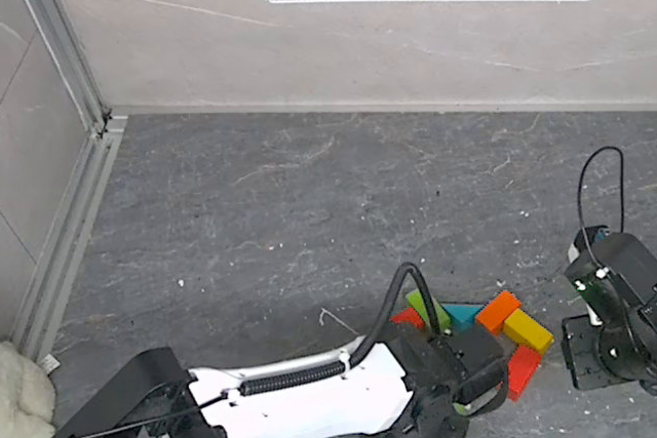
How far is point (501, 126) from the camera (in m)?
1.214
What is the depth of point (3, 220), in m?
1.021
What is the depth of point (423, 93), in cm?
124.9
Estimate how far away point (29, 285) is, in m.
1.085
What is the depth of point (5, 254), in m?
1.025
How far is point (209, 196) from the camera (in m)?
1.128
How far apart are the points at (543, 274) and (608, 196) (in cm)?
17.9
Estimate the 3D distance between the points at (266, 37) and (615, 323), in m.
0.751
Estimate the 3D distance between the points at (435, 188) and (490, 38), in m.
0.249
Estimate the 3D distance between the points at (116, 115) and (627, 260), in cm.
96.8
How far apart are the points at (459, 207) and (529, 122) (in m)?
0.212
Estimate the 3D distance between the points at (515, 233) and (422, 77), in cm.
30.8
